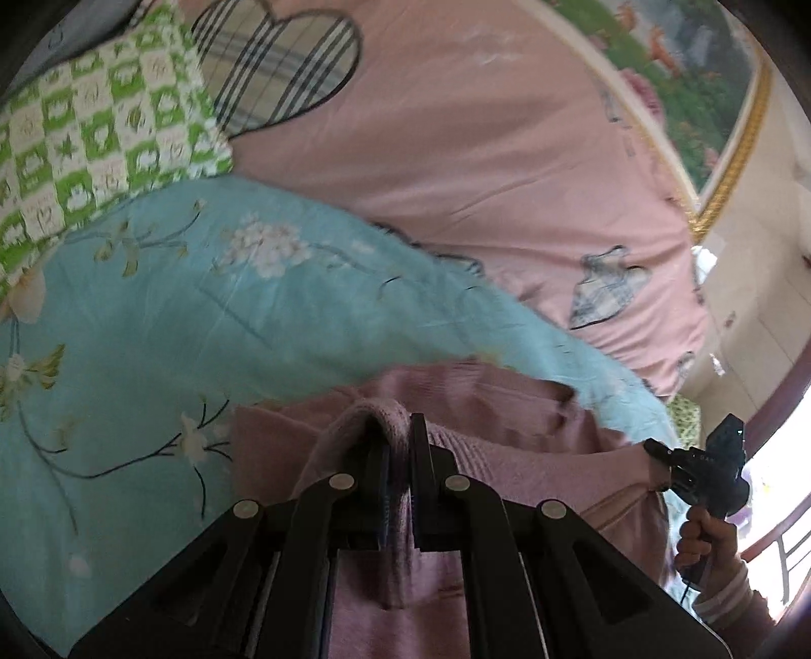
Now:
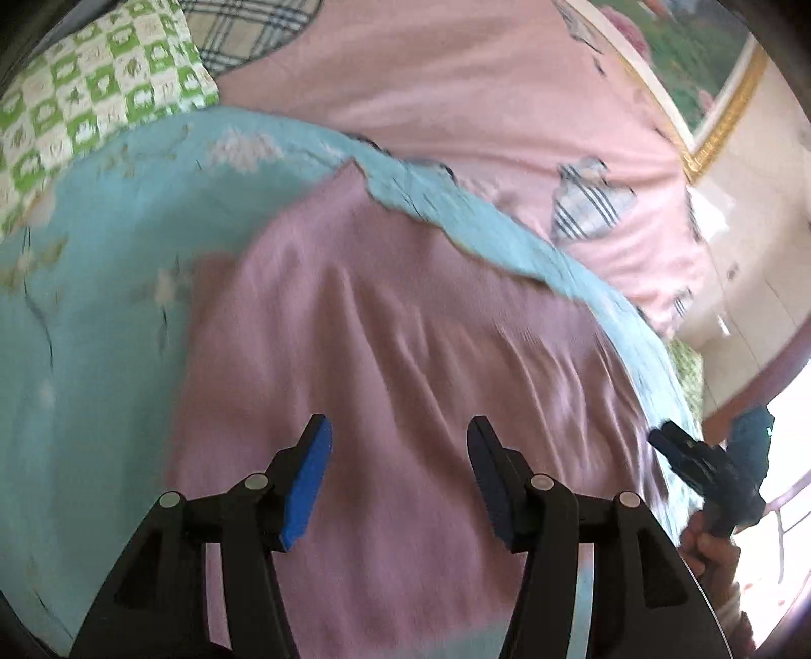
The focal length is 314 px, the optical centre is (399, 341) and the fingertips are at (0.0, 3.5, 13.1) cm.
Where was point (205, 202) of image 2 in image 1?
[227, 316]
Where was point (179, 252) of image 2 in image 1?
[205, 392]
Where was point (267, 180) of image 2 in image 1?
[296, 289]
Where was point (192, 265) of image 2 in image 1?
[224, 414]
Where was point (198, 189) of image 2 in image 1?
[217, 297]
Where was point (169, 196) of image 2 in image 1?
[182, 302]
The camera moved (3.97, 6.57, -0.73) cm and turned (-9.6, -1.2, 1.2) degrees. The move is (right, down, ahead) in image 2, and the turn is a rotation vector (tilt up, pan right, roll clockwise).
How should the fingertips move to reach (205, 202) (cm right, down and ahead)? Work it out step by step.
Match in image 1: (227, 316)
Lens distortion: too large to triangulate
Depth ≈ 19.8 cm
Right of the camera ≈ -15.6 cm
Down from the camera ≈ -11.2 cm
Offset = (right, down, depth) - fingertips = (-15.6, -11.2, 19.8) - (0.0, 3.5, 13.1) = (-15.6, -14.7, 6.7) cm
Between the fingers? no
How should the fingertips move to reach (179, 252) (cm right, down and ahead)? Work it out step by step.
Match in image 1: (205, 392)
Lens distortion: too large to triangulate
Depth ≈ 17.3 cm
Right of the camera ≈ -15.4 cm
Down from the camera ≈ -6.2 cm
Offset = (right, down, depth) - fingertips = (-15.4, -6.2, 17.3) - (0.0, 3.5, 13.1) = (-15.4, -9.7, 4.2) cm
Between the fingers? no
